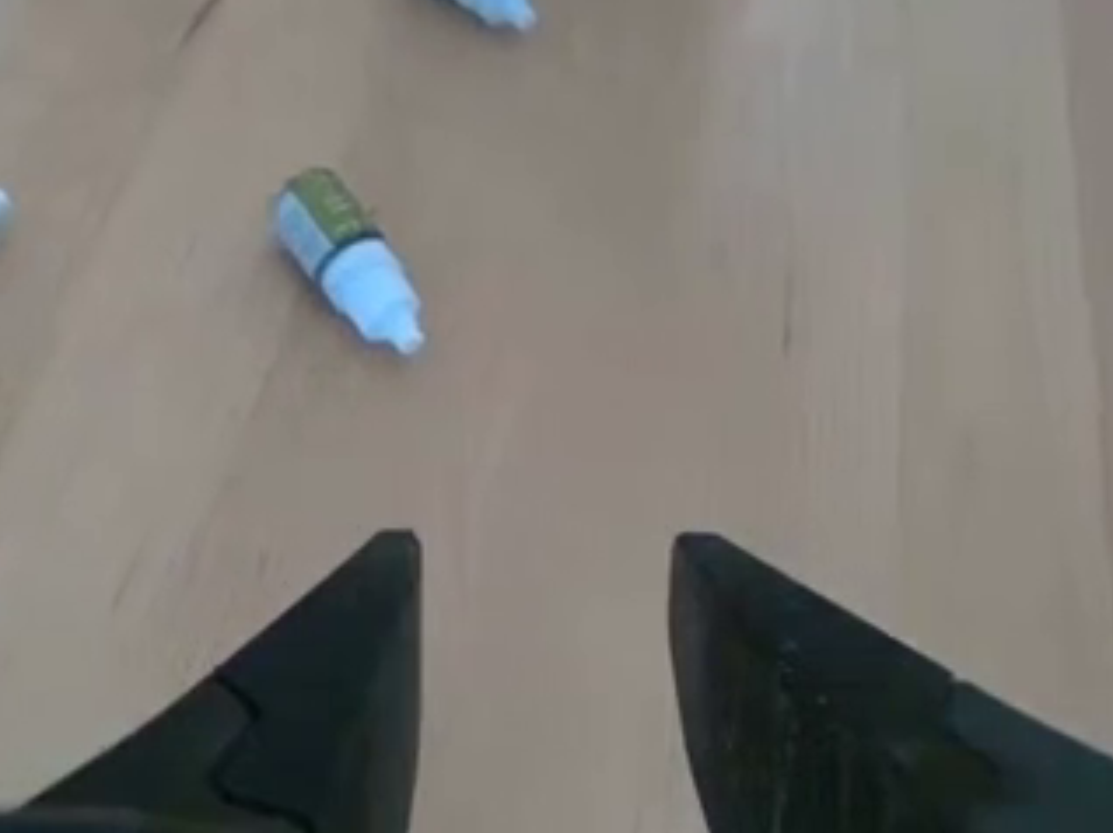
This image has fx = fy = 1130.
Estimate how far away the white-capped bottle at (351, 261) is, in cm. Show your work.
Physical span ≈ 4.8 cm
Edges: (287, 183), (421, 345)
Apparent span = √((421 - 287)² + (345 - 183)²) = 210 px
Distance from the camera = focal length · physical span / apparent span = 1130 · 4.8 / 210 = 25.8 cm
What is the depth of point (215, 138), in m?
0.280
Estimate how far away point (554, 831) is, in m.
0.202
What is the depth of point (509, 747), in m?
0.209
